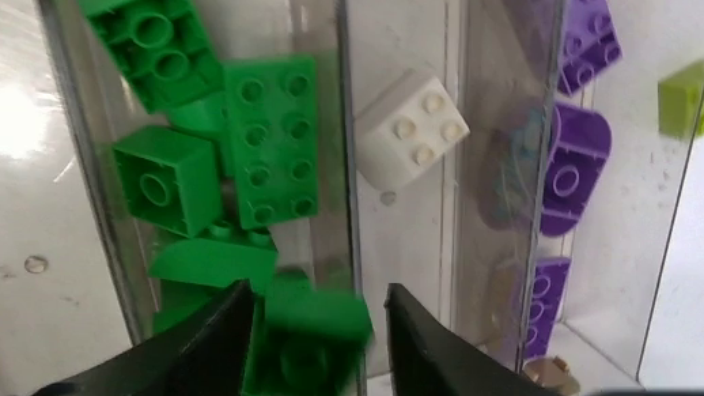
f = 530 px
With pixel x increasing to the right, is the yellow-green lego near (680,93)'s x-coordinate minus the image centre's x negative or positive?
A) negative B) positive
B
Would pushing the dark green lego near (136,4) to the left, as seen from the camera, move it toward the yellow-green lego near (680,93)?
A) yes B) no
B
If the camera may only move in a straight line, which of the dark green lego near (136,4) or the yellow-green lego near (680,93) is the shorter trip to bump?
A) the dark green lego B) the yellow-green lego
A
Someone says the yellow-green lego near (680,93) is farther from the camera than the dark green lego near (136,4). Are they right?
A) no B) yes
B
